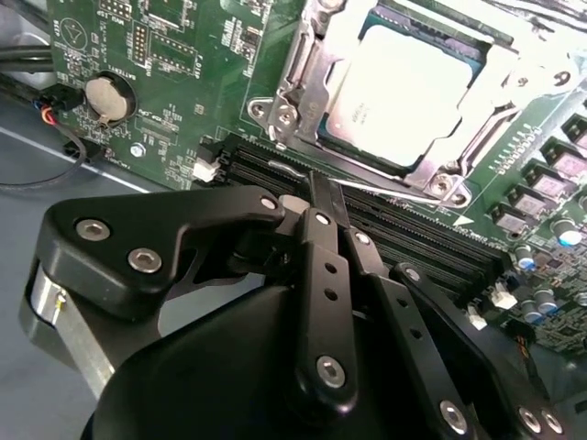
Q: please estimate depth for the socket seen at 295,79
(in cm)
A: Maybe 13.7 cm.
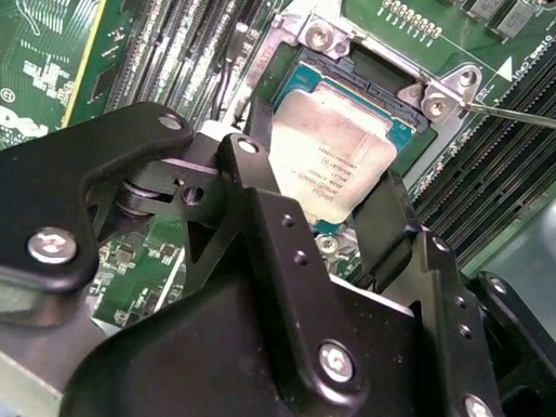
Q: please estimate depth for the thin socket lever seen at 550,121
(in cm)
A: Maybe 11.1 cm.
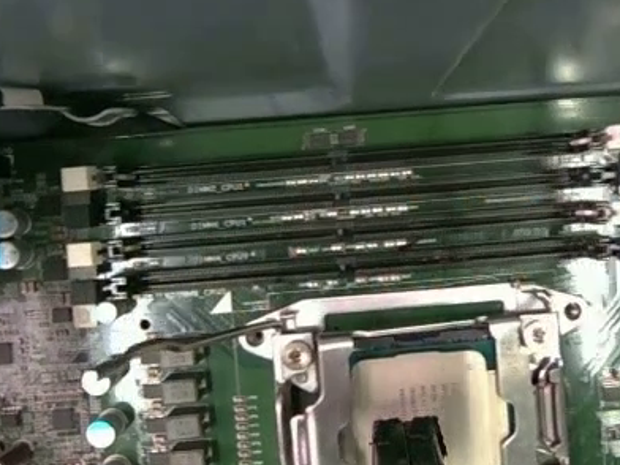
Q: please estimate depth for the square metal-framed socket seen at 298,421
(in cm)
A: Maybe 18.4 cm.
